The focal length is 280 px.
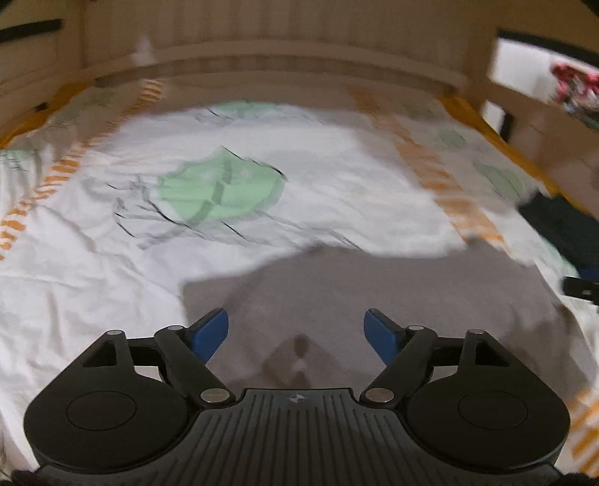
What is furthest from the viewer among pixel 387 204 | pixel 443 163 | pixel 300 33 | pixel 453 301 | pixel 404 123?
pixel 300 33

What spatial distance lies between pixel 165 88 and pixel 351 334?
44.12 inches

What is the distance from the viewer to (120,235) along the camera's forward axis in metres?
0.317

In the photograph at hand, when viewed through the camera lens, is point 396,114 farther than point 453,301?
Yes

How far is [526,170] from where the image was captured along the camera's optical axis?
576 millimetres

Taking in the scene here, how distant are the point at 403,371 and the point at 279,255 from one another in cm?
24.6

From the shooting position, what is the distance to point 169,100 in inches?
33.30

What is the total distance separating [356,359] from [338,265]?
0.100 metres

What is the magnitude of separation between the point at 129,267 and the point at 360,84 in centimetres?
107.6

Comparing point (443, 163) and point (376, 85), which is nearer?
point (443, 163)

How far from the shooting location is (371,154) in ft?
1.829

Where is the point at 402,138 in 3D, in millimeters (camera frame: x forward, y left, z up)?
(650, -274, 288)

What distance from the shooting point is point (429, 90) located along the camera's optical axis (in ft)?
3.296

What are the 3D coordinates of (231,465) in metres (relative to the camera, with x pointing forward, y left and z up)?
(0.039, 0.012, -0.040)

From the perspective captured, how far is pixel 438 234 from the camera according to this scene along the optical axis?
1.206 feet

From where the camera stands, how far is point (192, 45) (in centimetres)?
84.2

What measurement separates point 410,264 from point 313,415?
0.235 meters

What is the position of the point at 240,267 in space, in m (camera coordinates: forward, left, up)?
(0.297, 0.060, -0.019)

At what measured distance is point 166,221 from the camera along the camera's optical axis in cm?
35.1

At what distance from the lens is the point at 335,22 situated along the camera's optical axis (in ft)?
2.755

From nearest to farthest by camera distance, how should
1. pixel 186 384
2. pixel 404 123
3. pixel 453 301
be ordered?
1. pixel 186 384
2. pixel 453 301
3. pixel 404 123

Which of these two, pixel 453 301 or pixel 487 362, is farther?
pixel 453 301

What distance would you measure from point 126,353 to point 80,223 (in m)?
0.381
